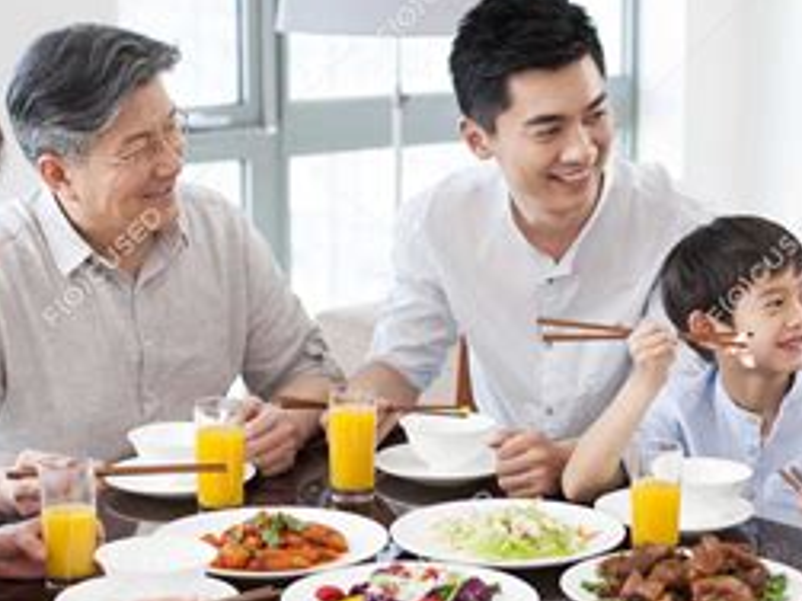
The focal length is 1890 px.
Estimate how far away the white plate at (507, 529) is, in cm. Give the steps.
Edges: (389, 534), (625, 534)
Physical size ~ 27.6 cm
Size in pixels = 625 - 389 = 236 px
Distance from the camera = focal length * physical size / size in pixels = 1890 * 27.6 / 236 = 221.0 cm
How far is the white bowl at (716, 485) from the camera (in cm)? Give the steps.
Edges: (681, 481), (751, 481)
Physical size ~ 8.2 cm
Size in pixels = 751 - 681 = 70 px
Distance from the camera = focal length * physical size / size in pixels = 1890 * 8.2 / 70 = 221.4 cm
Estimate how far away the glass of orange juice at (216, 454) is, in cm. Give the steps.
Edges: (219, 397), (219, 509)
Physical size ~ 14.0 cm
Size in pixels = 509 - 397 = 112 px
Distance from the camera = focal length * physical size / size in pixels = 1890 * 14.0 / 112 = 236.2 cm
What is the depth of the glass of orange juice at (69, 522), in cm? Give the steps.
Edges: (64, 459), (75, 582)
Physical size ~ 13.4 cm
Size in pixels = sqrt((75 - 64)**2 + (582 - 459)**2) = 123 px
Distance from the camera = focal length * physical size / size in pixels = 1890 * 13.4 / 123 = 205.9 cm
